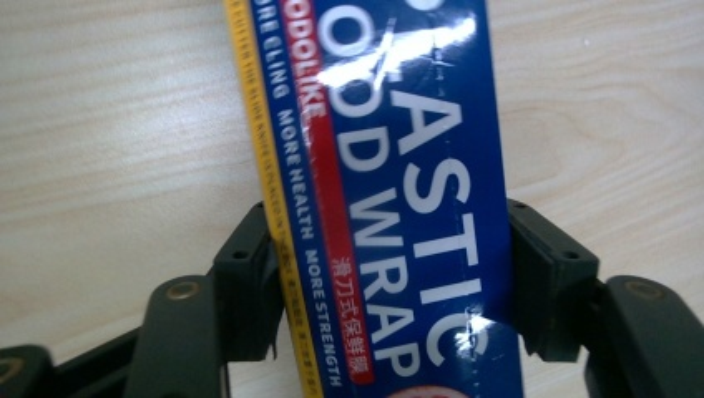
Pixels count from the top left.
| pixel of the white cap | not visible |
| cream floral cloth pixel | no cream floral cloth visible |
| deeper object, the spot at pixel (138, 98) vs the spot at pixel (527, 166) | the spot at pixel (527, 166) |
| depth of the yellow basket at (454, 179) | can't see any yellow basket |
